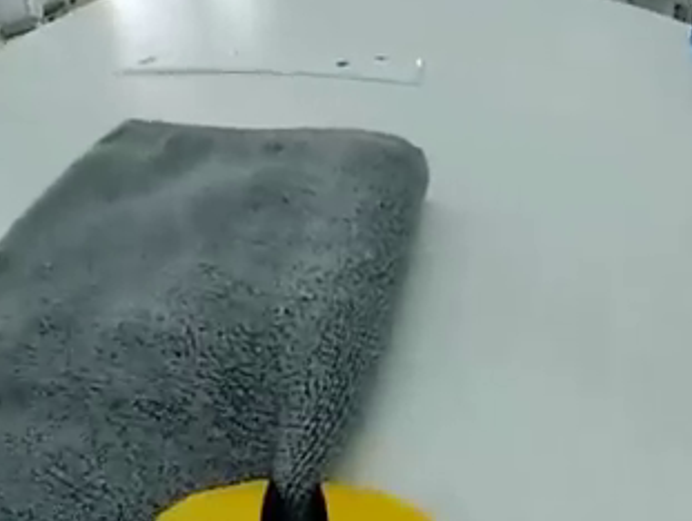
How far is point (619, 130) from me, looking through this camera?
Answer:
28.3 centimeters
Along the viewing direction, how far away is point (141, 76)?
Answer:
36.7 centimeters
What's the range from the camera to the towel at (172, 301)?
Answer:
15.0 centimeters
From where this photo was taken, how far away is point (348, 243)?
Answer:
16.8 centimeters
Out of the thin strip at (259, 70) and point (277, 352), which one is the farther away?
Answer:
The thin strip at (259, 70)
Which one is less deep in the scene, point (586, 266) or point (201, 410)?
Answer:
Point (201, 410)
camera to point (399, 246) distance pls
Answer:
17.2 centimeters
